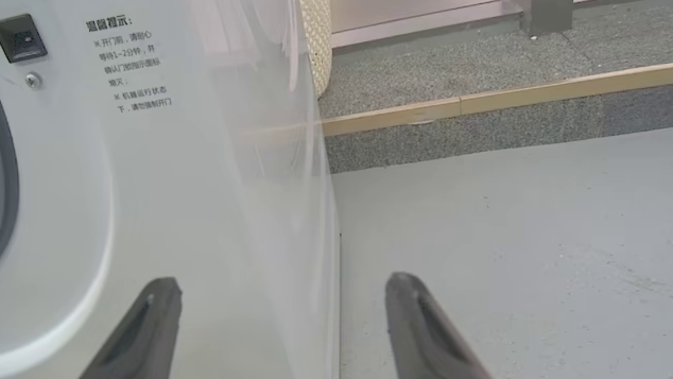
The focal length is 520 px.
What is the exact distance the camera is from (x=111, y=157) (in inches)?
11.30

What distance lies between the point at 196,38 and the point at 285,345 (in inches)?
8.90

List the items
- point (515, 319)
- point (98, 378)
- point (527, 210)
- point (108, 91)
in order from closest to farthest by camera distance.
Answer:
point (98, 378) → point (108, 91) → point (515, 319) → point (527, 210)

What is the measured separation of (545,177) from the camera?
939 millimetres

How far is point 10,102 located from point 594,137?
0.983 m

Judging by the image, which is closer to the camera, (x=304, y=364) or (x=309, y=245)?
(x=304, y=364)

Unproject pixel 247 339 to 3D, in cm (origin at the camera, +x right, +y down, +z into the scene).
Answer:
(-6.4, 10.9, 37.0)

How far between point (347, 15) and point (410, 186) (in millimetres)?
474

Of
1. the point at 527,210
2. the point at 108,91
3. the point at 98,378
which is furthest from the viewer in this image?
the point at 527,210

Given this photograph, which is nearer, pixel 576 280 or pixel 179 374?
pixel 179 374

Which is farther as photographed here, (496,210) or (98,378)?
(496,210)

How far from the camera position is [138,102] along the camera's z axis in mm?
268

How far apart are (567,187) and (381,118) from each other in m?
0.337

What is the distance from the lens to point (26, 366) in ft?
1.288

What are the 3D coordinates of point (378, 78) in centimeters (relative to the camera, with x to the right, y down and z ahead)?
(8.3, -22.7, 110.3)

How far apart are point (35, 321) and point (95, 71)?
24.1cm

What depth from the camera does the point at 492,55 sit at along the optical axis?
1.108m

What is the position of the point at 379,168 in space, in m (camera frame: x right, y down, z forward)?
(0.082, -0.040, 1.054)

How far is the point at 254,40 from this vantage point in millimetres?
373

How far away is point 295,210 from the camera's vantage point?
45.5 cm

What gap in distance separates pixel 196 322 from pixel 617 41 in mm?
1003

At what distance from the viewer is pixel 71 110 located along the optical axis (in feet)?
0.945

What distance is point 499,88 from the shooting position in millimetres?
983
